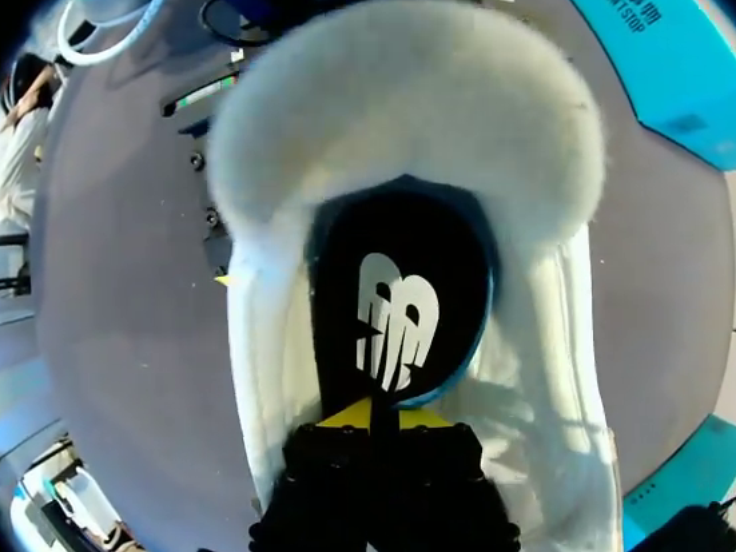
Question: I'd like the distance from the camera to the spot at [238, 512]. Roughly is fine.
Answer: 14 centimeters.

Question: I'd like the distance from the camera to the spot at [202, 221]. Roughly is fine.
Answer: 13 centimeters.

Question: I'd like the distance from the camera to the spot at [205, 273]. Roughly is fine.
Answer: 14 centimeters.

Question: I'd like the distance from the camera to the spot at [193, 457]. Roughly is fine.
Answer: 14 centimeters.

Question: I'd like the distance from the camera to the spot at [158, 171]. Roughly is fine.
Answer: 13 centimeters.

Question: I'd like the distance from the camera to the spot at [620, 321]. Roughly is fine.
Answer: 14 centimeters.

